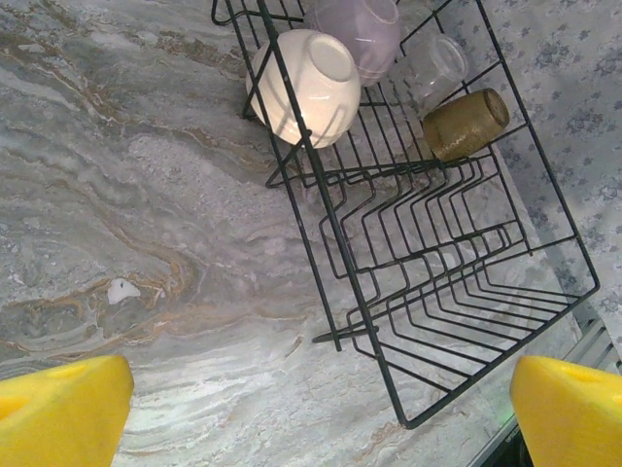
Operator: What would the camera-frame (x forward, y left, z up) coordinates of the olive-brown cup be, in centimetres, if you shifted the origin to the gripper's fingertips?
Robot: 34.6, -17.3, 16.2
